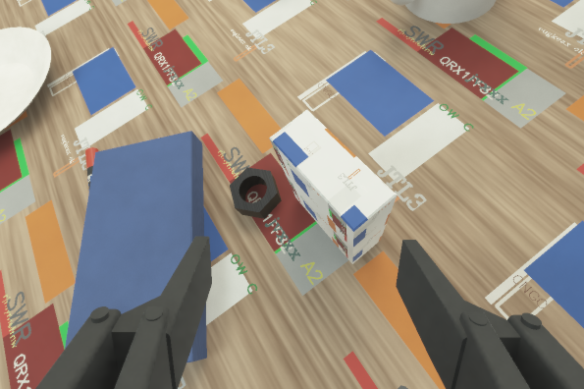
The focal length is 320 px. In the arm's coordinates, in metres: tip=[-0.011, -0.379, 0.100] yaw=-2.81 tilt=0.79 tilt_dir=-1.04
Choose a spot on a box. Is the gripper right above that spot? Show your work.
Box: pixel (334, 185)
Where the gripper would land if lowered straight down: (321, 282)
Error right in the image: about 0.014 m
Error up in the image: about 0.032 m
Image right, in the arm's axes = (cos(yaw), sin(yaw)) = (cos(-2.81), sin(-2.81)) = (-0.946, -0.326)
Image up, in the arm's axes = (-sin(yaw), cos(yaw)) = (0.326, -0.946)
Move = error right * image right + error up * image up = 0.014 * (-0.946, -0.326) + 0.032 * (0.326, -0.946) = (-0.003, -0.035) m
New position = tip + move = (-0.011, -0.379) + (-0.003, -0.035) = (-0.014, -0.414) m
Distance to move = sqrt((-0.003)^2 + (-0.035)^2) = 0.035 m
Lined up (within 0.02 m)? 0.035 >= 0.02, so no
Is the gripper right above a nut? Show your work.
Nut: pixel (249, 182)
Where the gripper would land if lowered straight down: (321, 282)
Error right in the image: about -0.051 m
Error up in the image: about 0.070 m
Image right, in the arm's axes = (cos(yaw), sin(yaw)) = (cos(-2.81), sin(-2.81)) = (-0.946, -0.326)
Image up, in the arm's axes = (-sin(yaw), cos(yaw)) = (0.326, -0.946)
Move = error right * image right + error up * image up = -0.051 * (-0.946, -0.326) + 0.070 * (0.326, -0.946) = (0.071, -0.050) m
New position = tip + move = (-0.011, -0.379) + (0.071, -0.050) = (0.060, -0.429) m
Distance to move = sqrt(0.071^2 + (-0.050)^2) = 0.087 m
Lined up (within 0.02 m)? 0.087 >= 0.02, so no
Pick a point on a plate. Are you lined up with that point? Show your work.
Plate: pixel (5, 78)
Where the gripper would land if lowered straight down: (321, 282)
Error right in the image: about -0.347 m
Error up in the image: about 0.215 m
Image right, in the arm's axes = (cos(yaw), sin(yaw)) = (cos(-2.81), sin(-2.81)) = (-0.946, -0.326)
Image up, in the arm's axes = (-sin(yaw), cos(yaw)) = (0.326, -0.946)
Move = error right * image right + error up * image up = -0.347 * (-0.946, -0.326) + 0.215 * (0.326, -0.946) = (0.398, -0.090) m
New position = tip + move = (-0.011, -0.379) + (0.398, -0.090) = (0.387, -0.469) m
Distance to move = sqrt(0.398^2 + (-0.090)^2) = 0.408 m
Lined up (within 0.02 m)? 0.408 >= 0.02, so no
